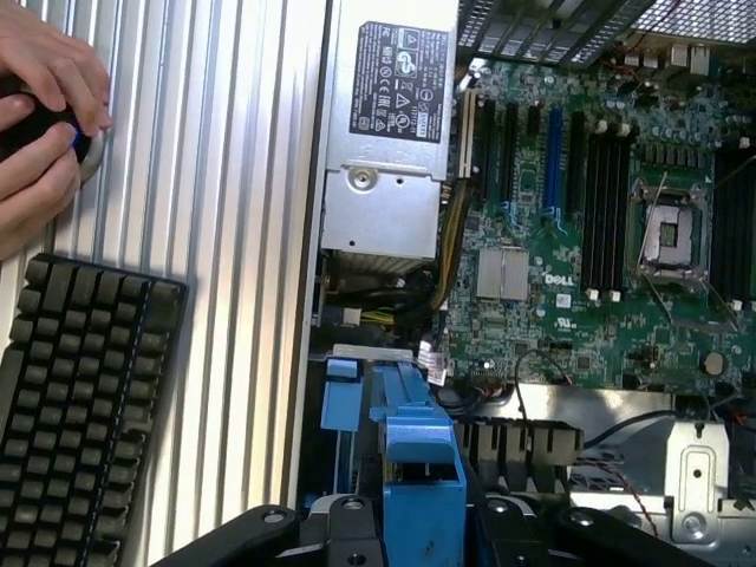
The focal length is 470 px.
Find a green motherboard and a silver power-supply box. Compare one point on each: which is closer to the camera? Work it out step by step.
Green motherboard: pixel (646, 336), depth ~ 41.1 cm
Silver power-supply box: pixel (386, 154), depth ~ 24.9 cm
Comparison: 24.9 < 41.1
Answer: silver power-supply box
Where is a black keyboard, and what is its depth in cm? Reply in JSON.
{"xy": [85, 363], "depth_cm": 35.7}
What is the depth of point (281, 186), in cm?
41.2
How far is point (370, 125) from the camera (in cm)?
24.9
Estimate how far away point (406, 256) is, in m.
0.251
